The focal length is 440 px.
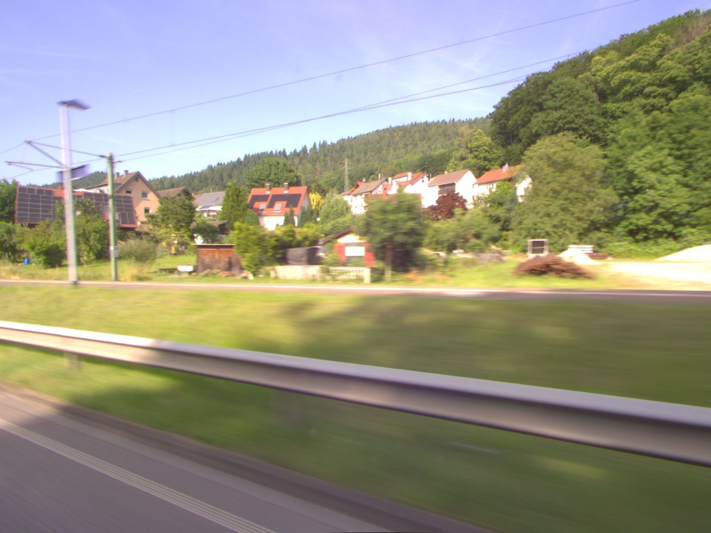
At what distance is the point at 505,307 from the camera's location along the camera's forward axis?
5.97 metres

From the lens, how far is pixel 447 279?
2522cm

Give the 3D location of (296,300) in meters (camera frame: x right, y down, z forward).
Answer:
(-1.03, 0.56, 7.66)

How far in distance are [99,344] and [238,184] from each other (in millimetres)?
73229

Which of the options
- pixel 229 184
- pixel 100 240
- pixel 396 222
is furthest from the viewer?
pixel 229 184

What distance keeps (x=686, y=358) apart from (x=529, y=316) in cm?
171

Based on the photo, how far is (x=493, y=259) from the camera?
35.0 metres

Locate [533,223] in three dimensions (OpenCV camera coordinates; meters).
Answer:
(23.88, -5.50, 57.27)

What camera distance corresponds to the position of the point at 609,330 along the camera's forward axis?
491 cm

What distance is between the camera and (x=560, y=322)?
5283 millimetres

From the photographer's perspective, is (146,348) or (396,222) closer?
(146,348)

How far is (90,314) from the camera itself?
8447mm

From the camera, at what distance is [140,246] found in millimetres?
37875

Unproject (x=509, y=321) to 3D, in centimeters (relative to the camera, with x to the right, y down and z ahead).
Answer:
(200, 68, 553)

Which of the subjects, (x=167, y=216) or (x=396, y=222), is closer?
(x=396, y=222)

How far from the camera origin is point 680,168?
175 ft

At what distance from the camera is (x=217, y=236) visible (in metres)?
63.1

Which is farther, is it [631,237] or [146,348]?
[631,237]

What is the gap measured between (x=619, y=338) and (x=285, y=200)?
78368 millimetres

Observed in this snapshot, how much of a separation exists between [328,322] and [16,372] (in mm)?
4265

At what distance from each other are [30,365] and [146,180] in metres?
79.6

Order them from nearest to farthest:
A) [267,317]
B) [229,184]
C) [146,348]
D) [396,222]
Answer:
[146,348], [267,317], [396,222], [229,184]

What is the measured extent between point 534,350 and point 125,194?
70884 mm
